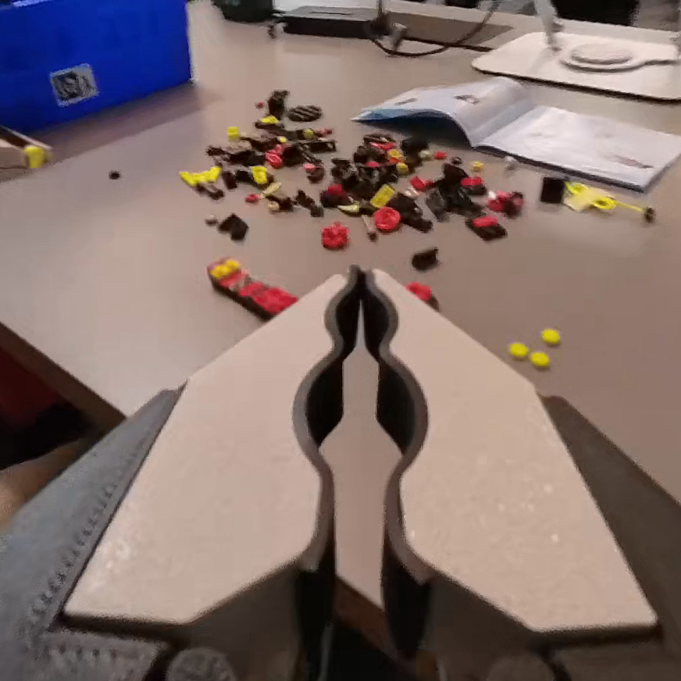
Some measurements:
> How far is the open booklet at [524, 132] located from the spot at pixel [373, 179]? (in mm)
Close to 137 mm.
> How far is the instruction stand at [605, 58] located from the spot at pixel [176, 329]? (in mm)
Close to 527 mm.
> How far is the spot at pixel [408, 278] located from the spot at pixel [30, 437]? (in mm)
Close to 1128 mm.
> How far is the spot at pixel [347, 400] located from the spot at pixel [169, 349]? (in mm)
Close to 100 mm.
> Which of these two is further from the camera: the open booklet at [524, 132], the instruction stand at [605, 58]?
The farther one is the instruction stand.
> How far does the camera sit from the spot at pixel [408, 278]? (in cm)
35.9 cm or so.
